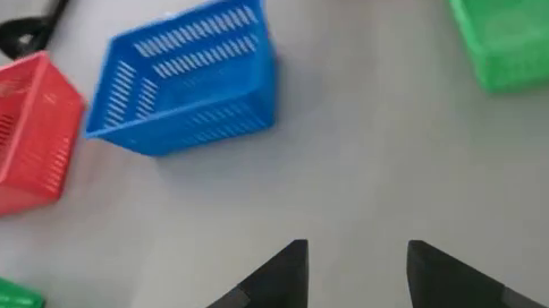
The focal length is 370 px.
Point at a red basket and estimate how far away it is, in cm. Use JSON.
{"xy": [15, 137], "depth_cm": 32.3}
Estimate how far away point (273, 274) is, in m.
0.08
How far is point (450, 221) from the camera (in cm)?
23.2
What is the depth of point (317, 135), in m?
0.29
